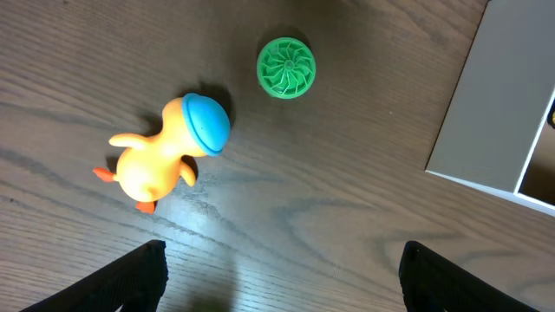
How much distance lies between the spot at 212,159 and the spot at 376,163, point to point (cm)?
Answer: 16.6 cm
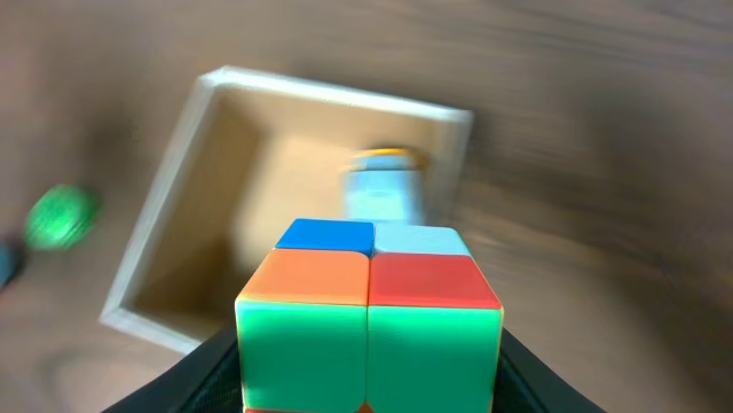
How much distance lies between the spot at 173,141 and the spot at 75,394, point to point (cm)?
Answer: 25.1 cm
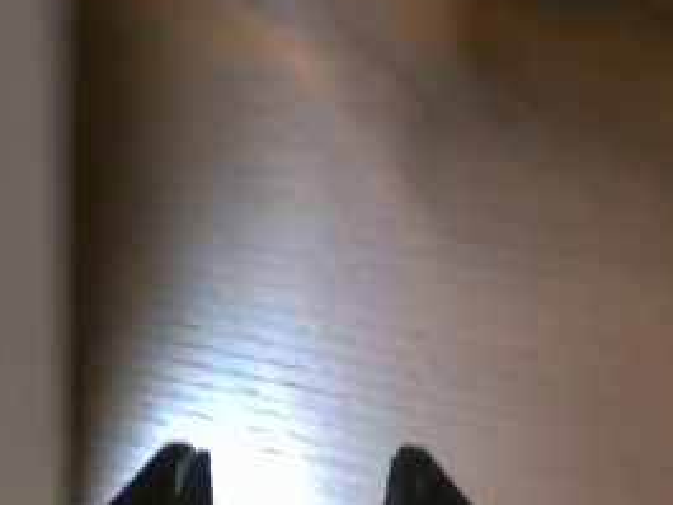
How much distance lies between the spot at 232,90 and the spot at 656,143, point to point (cm)?
Answer: 7.6 cm
